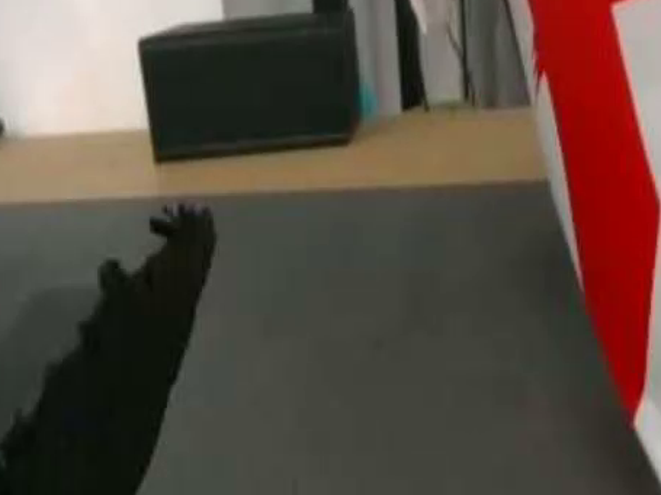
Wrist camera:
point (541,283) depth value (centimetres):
39.9
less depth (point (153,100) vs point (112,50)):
point (153,100)
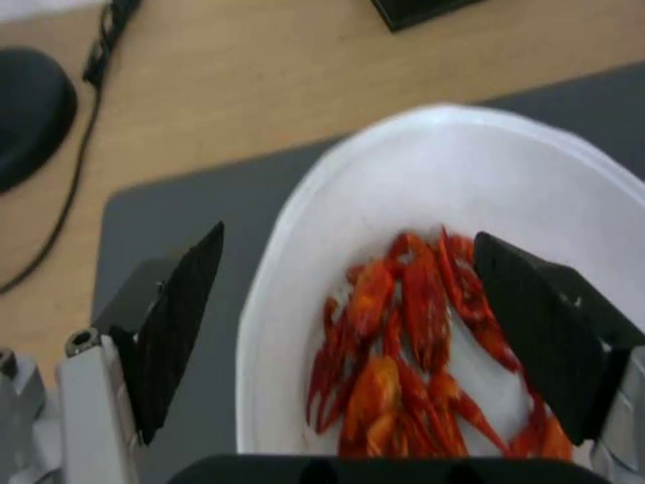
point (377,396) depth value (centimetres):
19.6
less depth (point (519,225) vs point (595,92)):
point (519,225)
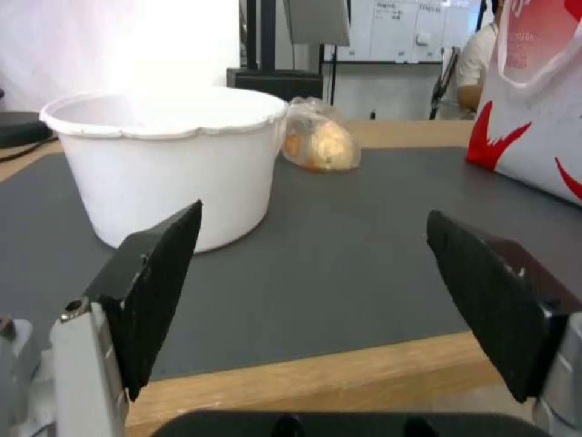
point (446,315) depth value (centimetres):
22.8
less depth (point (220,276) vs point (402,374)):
point (402,374)
